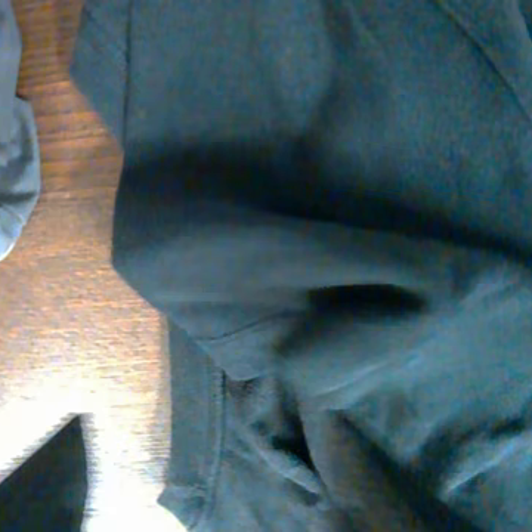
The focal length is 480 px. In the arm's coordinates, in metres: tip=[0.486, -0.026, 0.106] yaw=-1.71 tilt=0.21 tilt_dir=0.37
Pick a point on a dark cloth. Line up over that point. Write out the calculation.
Dark cloth: pixel (399, 238)
Spot straight below the gripper: (235, 295)
Error right in the image ≈ 0.059 m
Error up in the image ≈ 0.022 m
Image right, in the arm's axes = (cos(yaw), sin(yaw)) = (cos(-1.71), sin(-1.71)) = (-0.139, -0.990)
Image up, in the arm's axes = (-sin(yaw), cos(yaw)) = (0.990, -0.139)
Move = error right × image right + error up × image up = 0.059 × (-0.139, -0.990) + 0.022 × (0.990, -0.139) = (0.014, -0.061) m
Target = tip + move = (0.486, -0.026) + (0.014, -0.061) = (0.500, -0.087) m
Distance to move = √(0.014² + (-0.061)²) = 0.063 m
Already lined up (within 0.02 m)? 0.063 ≥ 0.02, so no
